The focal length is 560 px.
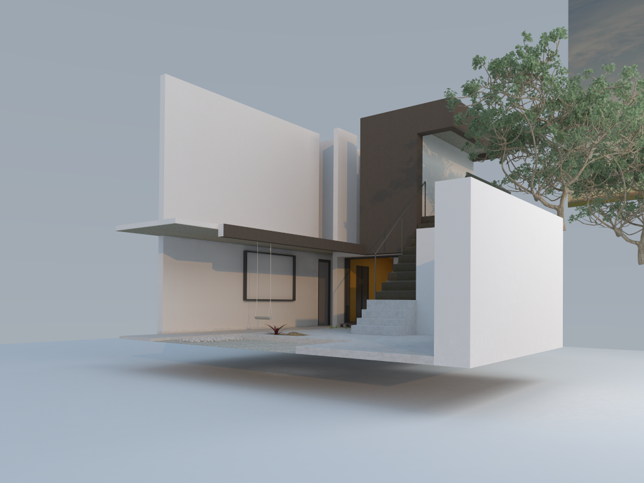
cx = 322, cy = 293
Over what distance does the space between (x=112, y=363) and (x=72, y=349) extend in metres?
4.16

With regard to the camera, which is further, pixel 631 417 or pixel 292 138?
pixel 292 138

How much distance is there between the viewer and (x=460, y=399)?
826cm

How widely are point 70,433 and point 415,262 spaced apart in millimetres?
8930

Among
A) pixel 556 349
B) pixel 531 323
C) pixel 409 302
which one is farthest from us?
pixel 556 349

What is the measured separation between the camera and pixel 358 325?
11.8m

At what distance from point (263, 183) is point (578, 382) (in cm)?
905

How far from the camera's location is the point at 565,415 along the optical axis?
7169 mm

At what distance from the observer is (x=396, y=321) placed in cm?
1144

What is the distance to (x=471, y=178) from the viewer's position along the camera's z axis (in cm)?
686

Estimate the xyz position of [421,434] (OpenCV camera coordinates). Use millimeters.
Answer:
(1088, 1538, 6062)

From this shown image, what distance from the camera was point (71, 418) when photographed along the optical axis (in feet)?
22.2

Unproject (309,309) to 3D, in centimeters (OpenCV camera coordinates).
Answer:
(-38, 46, 1638)

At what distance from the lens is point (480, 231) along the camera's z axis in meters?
7.07

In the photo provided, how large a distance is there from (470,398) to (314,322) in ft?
28.2

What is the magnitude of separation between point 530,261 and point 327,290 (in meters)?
9.05

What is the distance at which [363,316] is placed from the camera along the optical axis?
12166 mm

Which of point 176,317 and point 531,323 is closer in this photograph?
point 531,323

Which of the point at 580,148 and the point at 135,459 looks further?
the point at 580,148

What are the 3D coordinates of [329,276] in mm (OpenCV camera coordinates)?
(224, -545, 17209)

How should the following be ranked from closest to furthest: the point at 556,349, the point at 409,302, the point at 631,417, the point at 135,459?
the point at 135,459 → the point at 631,417 → the point at 409,302 → the point at 556,349

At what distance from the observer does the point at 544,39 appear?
9.92 metres

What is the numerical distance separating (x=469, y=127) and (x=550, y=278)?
14.4ft
